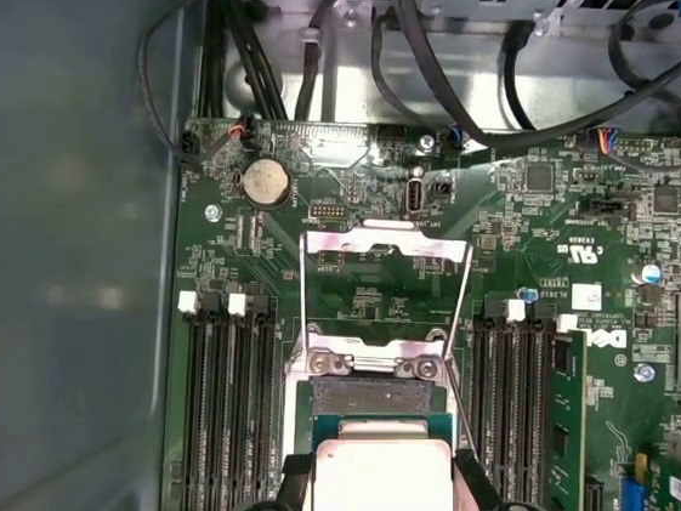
How far is the surface at [312, 324] to the green board at [369, 299]? I need it in inches. Return JSON.
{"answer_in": 1.1}
Is the green board at [369, 299] less than 4 in away from where the picture was taken? Return JSON.
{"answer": false}
Where along the depth axis is the surface at [312, 324], counting from the camera? I need it in inches. Return JSON.
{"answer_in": 8.4}
